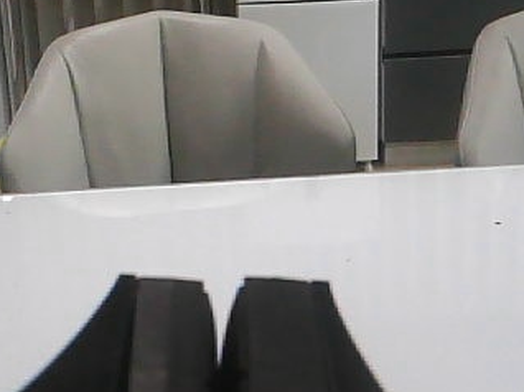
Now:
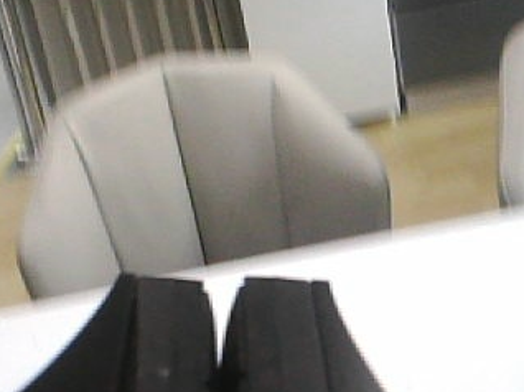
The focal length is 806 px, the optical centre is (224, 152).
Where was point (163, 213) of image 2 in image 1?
[142, 150]
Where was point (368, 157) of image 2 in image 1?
[342, 121]
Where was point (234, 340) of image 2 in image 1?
on the gripper
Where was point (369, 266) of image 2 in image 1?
[329, 185]
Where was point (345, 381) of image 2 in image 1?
on the gripper
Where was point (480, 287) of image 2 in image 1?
[428, 204]
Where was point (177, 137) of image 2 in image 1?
[164, 82]
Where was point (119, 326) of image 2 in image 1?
on the gripper
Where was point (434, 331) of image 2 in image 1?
[380, 228]
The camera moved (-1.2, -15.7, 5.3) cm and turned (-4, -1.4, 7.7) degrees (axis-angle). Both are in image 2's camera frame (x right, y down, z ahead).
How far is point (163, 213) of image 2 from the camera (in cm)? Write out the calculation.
In image 1: (142, 150)
Lens distortion: small
Corrected for the turn = (142, 150) rotated by (4, 1.4, -7.7) degrees = (158, 104)
Shift in y = 104 − 213 = -109 px
Pixels from centre = 104 − 152 = -48 px
Depth = (focal length × move down − pixels from centre × move ahead) / shift = (806 × (-15.7) − (-48) × 5.3) / (-109) = (-12654.2 − (-254.4)) / (-109) = -12399.8 / (-109) = 113.8 cm
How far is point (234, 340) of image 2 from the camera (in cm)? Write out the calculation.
In image 1: it moves with the camera, so can't triangulate
Estimated depth ≈ 10.3 cm
